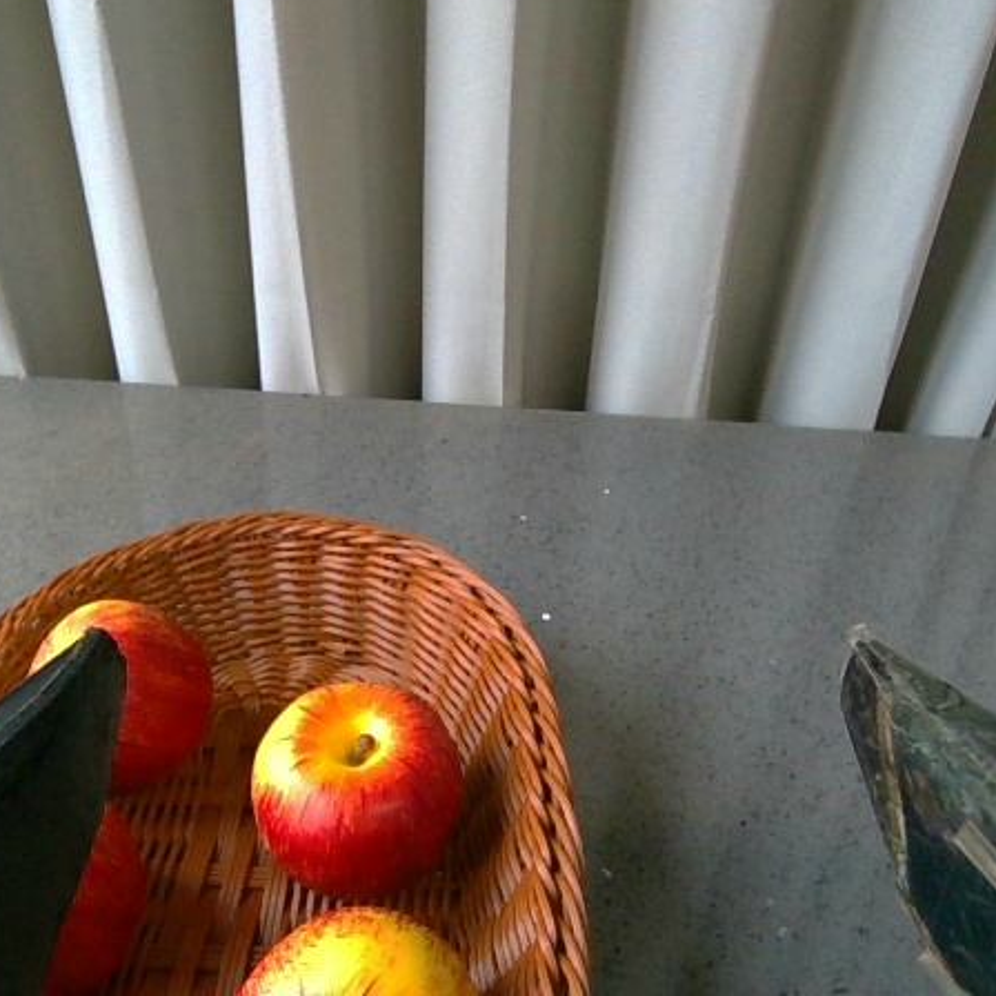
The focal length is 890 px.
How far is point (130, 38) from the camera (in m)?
0.57
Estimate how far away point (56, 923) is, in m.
0.09
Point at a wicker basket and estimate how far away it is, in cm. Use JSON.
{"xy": [299, 601], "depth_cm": 43.3}
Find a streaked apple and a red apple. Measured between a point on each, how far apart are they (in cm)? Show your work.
Streaked apple: pixel (354, 950), depth: about 22.8 cm
Red apple: pixel (359, 779), depth: about 28.6 cm
Difference in the image plane: about 2.5 cm
Depth difference = 28.6 - 22.8 = 5.8 cm
Distance = sqrt(difference in the image plane^2 + depth difference^2) = sqrt(2.5^2 + 5.8^2) = 6.3 cm
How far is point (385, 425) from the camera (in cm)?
67.1
